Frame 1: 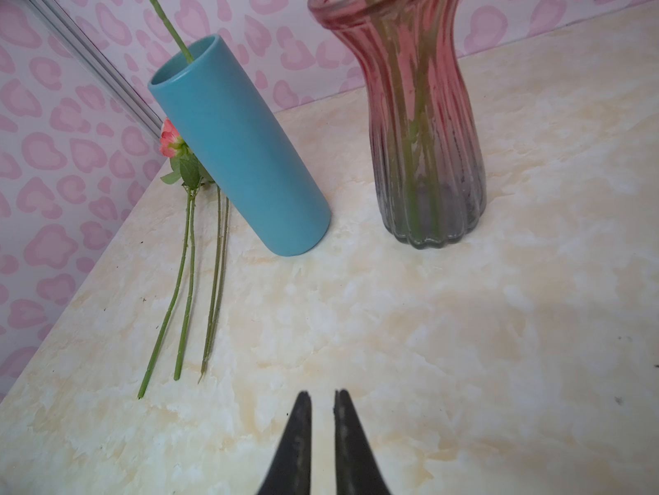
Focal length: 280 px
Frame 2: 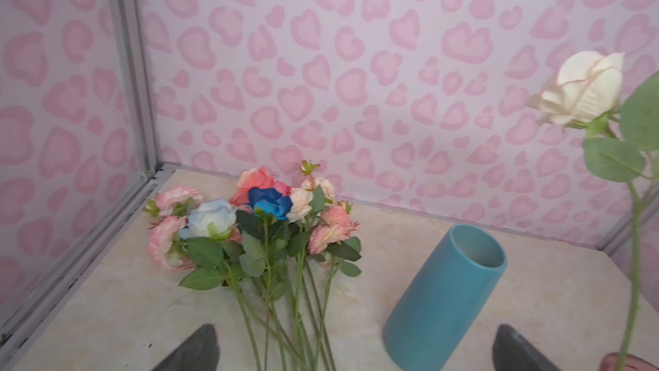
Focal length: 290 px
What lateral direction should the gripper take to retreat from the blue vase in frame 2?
left
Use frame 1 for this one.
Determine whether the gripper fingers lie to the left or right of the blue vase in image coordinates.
right
